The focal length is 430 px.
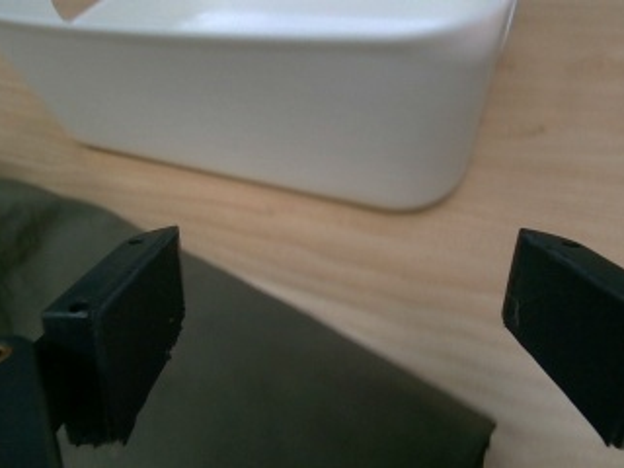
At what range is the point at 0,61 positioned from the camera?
391 millimetres

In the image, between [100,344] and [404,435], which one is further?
[404,435]

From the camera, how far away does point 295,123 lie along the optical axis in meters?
0.179

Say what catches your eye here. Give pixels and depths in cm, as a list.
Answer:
- cloth [299, 389]: 14.5 cm
- tub [279, 88]: 16.5 cm

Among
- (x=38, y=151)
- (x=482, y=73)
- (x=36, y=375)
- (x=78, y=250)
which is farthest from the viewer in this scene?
(x=38, y=151)

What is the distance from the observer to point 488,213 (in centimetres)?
20.0

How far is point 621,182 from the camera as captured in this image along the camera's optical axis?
200 mm

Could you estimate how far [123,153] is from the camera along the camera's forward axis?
0.883ft

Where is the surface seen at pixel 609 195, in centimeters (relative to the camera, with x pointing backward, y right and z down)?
(-19.7, 13.7, -1.8)

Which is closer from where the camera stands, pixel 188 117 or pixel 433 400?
pixel 433 400

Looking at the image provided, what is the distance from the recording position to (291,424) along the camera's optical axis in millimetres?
139

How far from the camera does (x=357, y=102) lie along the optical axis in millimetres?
158

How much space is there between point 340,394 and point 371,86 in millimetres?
107

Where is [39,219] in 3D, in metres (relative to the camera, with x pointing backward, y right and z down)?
(-0.197, -0.129, -0.007)

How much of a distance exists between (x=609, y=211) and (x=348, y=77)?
135mm

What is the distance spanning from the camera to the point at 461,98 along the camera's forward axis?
15.4 cm

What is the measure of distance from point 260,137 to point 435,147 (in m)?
0.078

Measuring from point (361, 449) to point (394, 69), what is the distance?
0.122 m
